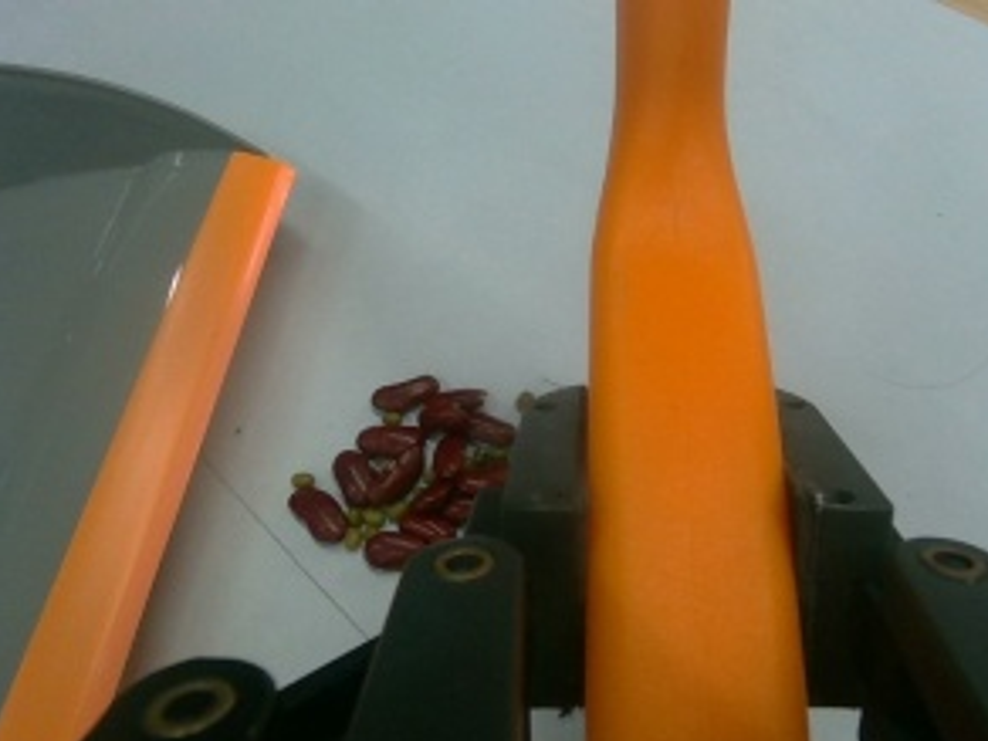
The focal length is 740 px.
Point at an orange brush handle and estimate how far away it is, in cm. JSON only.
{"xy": [695, 702], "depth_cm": 7.2}
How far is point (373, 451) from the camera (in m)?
0.18
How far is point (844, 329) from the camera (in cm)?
20.6
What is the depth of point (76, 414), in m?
0.19
